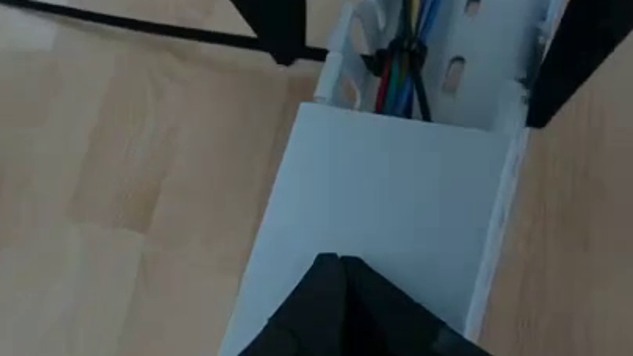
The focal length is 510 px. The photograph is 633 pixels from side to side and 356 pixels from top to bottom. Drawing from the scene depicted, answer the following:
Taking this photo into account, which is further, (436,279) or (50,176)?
(50,176)

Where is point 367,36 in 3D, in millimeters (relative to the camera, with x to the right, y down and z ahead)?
(11, -32, 117)

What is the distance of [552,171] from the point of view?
5.92 inches

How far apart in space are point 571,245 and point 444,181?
0.227 feet

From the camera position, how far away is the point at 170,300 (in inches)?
7.04

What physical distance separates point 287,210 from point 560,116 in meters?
0.10

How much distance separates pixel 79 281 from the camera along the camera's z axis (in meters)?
0.19

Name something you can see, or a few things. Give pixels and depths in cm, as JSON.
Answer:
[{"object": "black ziptie", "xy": [132, 22], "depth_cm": 21.3}]

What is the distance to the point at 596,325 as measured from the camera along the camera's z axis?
0.452ft

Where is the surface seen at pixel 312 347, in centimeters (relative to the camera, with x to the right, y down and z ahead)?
(-0.1, 2.2, 6.5)

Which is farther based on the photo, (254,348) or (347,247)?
(347,247)

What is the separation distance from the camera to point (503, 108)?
0.10 m

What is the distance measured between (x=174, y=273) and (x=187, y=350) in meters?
0.03

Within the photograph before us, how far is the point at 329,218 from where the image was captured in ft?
0.34

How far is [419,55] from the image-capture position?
11.4 centimetres

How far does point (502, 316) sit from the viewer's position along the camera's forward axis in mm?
146

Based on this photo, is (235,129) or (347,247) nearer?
(347,247)

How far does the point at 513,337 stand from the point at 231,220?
0.317 feet
